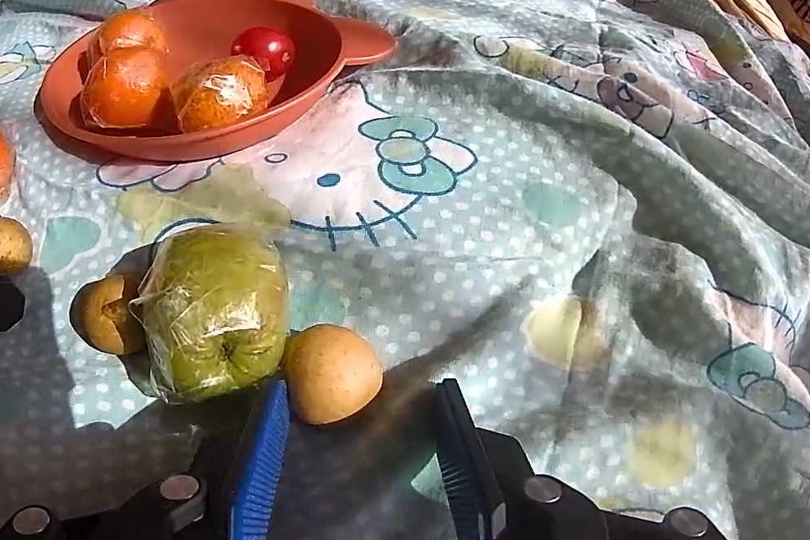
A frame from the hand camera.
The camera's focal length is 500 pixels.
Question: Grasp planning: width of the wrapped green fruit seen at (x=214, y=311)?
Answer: 3.8 centimeters

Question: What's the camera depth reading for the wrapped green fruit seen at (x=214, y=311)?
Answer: 11.1 centimeters

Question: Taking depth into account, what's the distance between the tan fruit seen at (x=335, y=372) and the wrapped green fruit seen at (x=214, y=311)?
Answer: 3.2 centimeters

